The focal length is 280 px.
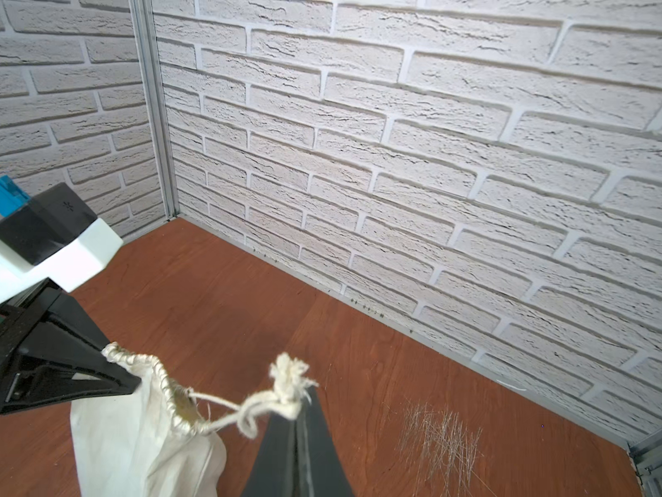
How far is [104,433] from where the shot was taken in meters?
0.20

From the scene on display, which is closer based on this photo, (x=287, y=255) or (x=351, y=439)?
(x=351, y=439)

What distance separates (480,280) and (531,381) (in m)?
0.23

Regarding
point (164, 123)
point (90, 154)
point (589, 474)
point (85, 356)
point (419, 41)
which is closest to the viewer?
point (85, 356)

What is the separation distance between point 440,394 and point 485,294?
0.648 ft

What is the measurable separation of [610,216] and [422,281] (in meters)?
0.29

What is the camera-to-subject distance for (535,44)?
0.39 metres

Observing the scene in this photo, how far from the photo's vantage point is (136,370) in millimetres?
197

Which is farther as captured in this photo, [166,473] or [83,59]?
[83,59]

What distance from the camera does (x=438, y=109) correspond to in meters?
0.46

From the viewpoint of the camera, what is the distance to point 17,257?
0.406 feet

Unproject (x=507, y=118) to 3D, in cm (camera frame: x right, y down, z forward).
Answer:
(25.3, -17.6, 43.6)

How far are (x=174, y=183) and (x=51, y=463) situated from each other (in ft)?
2.25

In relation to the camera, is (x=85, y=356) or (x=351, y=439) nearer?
(x=85, y=356)

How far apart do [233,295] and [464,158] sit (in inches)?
20.88

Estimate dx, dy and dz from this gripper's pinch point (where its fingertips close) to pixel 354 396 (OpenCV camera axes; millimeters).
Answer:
(50, 202, 425)

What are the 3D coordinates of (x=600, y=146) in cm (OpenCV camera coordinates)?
(35.3, -12.6, 41.3)

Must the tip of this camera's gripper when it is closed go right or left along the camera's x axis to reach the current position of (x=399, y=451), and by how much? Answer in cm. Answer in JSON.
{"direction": "right", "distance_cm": 11.7}

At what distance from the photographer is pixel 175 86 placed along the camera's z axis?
66.6 centimetres

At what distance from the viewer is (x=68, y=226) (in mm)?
124

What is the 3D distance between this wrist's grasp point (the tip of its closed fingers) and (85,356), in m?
0.17

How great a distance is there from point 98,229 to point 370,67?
0.47 metres

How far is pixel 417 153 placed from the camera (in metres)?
0.51

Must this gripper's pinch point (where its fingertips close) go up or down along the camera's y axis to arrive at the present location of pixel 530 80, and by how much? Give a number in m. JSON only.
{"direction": "up", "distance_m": 0.260}

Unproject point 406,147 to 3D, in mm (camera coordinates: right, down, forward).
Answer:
(129, -167, 511)

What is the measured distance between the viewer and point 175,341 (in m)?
0.52

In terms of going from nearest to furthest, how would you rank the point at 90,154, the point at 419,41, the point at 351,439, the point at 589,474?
the point at 419,41, the point at 351,439, the point at 589,474, the point at 90,154
